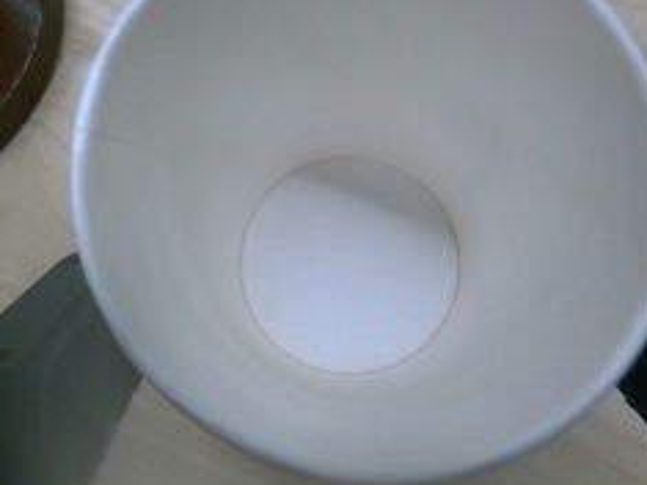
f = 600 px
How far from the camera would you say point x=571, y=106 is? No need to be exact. 3 inches
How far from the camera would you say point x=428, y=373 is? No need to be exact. 4 inches
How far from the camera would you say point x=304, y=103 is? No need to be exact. 5 inches
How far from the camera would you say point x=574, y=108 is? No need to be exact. 3 inches
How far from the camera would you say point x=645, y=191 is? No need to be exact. 3 inches
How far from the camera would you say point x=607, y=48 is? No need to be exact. 3 inches
